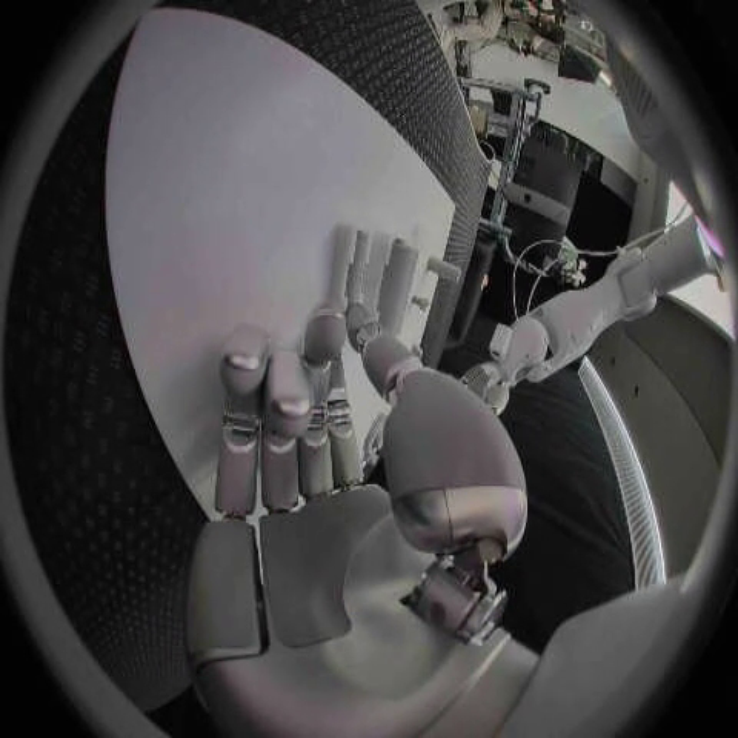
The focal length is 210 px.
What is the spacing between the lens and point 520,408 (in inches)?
55.51

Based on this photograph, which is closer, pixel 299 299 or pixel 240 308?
pixel 240 308

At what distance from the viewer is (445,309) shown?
495 mm

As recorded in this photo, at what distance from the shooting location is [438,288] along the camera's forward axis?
372mm

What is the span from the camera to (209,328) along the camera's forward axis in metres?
0.072

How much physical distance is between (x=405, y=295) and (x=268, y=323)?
0.334 feet

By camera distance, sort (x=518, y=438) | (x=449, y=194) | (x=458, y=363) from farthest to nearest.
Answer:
1. (x=458, y=363)
2. (x=518, y=438)
3. (x=449, y=194)

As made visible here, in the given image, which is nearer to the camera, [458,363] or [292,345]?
[292,345]

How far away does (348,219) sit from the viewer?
114 mm

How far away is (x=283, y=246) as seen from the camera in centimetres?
8.8

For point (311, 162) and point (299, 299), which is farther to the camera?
point (299, 299)

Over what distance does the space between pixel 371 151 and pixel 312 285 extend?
0.080 metres

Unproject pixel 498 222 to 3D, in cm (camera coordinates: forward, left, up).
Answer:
(80.4, -67.6, 58.2)

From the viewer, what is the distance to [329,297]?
5.07 inches

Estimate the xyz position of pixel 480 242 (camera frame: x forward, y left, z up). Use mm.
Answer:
(1033, -699, 600)

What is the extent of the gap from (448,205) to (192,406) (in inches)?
13.12

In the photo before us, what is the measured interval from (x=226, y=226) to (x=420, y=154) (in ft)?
0.617

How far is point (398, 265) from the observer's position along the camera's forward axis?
13.8 cm

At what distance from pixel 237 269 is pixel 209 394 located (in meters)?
0.048

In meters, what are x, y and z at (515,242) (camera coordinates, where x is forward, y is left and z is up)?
(0.864, -0.827, 0.546)

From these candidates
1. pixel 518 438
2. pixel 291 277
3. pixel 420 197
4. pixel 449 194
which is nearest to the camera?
pixel 291 277

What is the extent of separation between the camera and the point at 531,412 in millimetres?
1384

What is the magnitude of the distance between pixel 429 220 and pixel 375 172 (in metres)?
0.125
